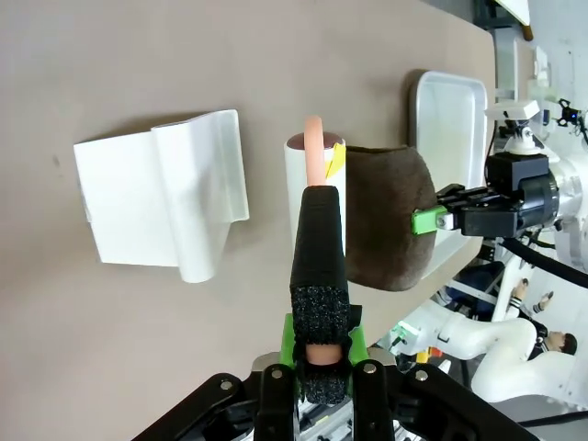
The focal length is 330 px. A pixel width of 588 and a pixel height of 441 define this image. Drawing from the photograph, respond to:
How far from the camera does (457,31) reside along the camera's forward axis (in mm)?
511

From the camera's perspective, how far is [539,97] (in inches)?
55.01

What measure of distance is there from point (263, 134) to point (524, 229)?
0.979ft

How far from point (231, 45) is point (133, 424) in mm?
427

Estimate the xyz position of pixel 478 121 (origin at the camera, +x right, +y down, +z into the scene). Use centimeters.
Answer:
(39.1, -22.1, 61.6)

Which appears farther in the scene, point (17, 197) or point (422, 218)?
point (422, 218)

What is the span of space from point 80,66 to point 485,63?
76.9 centimetres

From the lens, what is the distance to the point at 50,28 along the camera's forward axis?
0.17 meters

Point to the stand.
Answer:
[166,207]

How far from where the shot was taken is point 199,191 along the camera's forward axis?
0.21 meters

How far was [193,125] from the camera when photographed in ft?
0.64

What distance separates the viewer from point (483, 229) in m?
0.30

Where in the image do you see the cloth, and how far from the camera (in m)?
(386, 221), 0.337 m

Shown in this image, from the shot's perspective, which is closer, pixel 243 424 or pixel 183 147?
pixel 243 424

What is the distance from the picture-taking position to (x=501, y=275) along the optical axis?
79.10 inches

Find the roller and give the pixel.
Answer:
[303, 179]

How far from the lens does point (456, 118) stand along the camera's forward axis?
1.853 feet

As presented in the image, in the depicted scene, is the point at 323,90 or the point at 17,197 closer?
the point at 17,197

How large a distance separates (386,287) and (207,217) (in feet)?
0.75

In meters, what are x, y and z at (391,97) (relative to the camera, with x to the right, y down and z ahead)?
(0.136, -0.180, 0.434)
